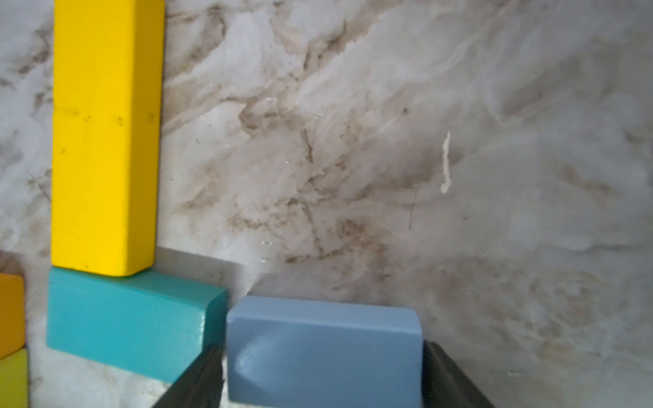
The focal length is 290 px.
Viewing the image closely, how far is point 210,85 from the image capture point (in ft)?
0.33

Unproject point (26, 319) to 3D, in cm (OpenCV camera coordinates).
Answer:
(-12.6, 4.5, 12.0)

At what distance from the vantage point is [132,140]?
0.09m

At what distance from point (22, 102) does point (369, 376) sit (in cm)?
16.0

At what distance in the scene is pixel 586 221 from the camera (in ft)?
0.29

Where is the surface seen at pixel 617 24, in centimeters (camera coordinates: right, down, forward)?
(8.3, -4.8, 8.2)

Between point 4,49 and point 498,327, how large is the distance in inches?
8.15

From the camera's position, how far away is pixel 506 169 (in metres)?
0.09

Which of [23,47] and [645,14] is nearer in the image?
[645,14]

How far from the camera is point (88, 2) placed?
0.09 metres

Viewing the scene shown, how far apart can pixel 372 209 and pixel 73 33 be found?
0.11 meters

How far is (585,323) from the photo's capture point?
0.299ft

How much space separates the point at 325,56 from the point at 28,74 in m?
0.12

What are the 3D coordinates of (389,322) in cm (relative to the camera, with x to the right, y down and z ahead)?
(1.9, 3.3, 8.7)

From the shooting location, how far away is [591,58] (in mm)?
83

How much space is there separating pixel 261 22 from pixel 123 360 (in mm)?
117

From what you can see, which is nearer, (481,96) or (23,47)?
(481,96)

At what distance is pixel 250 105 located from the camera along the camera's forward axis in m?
0.10

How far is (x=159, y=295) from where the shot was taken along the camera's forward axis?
94mm
